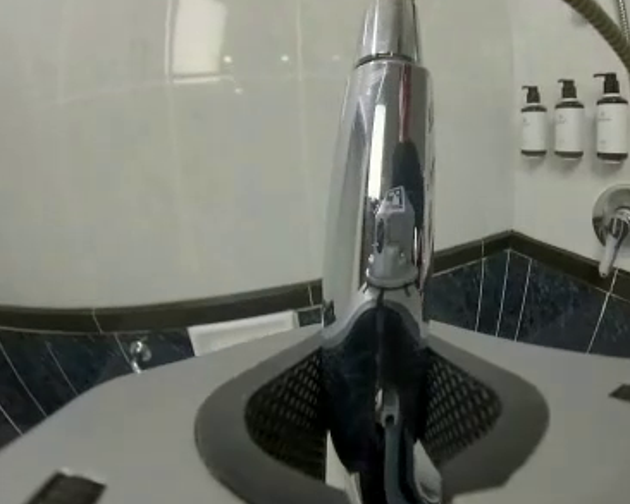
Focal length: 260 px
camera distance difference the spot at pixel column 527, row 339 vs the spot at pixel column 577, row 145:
32.2cm.
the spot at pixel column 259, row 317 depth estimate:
56.1cm.
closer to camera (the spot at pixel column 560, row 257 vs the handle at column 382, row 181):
The handle at column 382, row 181.
